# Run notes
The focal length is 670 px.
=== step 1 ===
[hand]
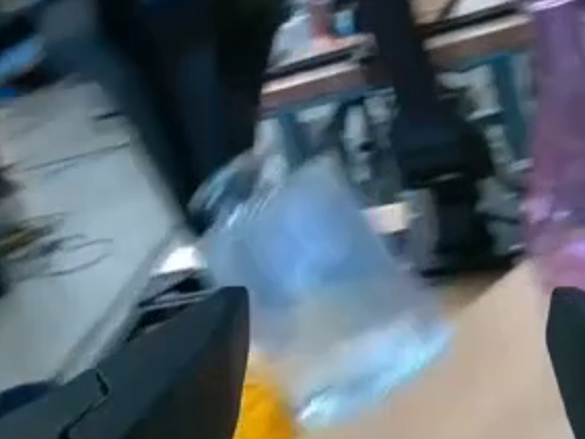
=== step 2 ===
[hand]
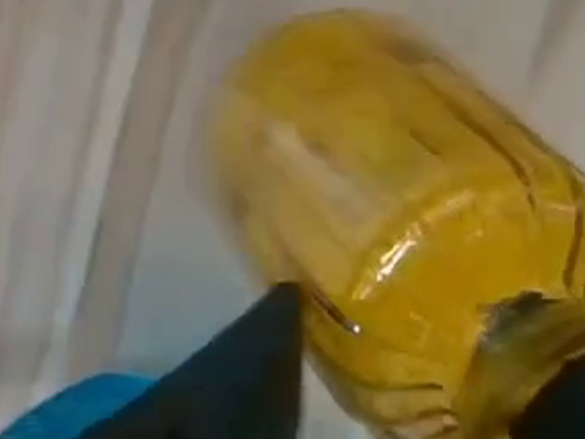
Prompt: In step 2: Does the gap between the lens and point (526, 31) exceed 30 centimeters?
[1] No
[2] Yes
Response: 1

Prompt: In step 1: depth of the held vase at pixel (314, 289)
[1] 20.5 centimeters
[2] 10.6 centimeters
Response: 1

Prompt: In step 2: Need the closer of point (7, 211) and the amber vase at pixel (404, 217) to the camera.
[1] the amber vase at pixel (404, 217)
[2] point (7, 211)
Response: 1

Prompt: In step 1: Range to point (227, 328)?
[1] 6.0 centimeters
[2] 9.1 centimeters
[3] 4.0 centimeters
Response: 2

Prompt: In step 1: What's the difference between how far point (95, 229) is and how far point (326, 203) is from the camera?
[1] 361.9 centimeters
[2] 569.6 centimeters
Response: 1

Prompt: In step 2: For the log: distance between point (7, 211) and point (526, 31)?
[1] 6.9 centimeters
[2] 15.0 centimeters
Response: 2

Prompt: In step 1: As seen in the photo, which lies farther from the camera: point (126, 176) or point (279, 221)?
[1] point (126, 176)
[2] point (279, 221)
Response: 1

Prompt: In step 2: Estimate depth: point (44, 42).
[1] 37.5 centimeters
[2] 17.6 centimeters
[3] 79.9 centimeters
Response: 2

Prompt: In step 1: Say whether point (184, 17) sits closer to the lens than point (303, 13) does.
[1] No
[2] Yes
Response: 2

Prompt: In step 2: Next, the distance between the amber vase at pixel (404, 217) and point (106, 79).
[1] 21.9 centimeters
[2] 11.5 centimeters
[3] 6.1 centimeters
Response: 2

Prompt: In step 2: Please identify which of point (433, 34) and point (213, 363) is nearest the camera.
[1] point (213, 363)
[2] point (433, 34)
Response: 1

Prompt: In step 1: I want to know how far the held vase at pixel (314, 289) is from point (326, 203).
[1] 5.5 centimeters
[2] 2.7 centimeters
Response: 2

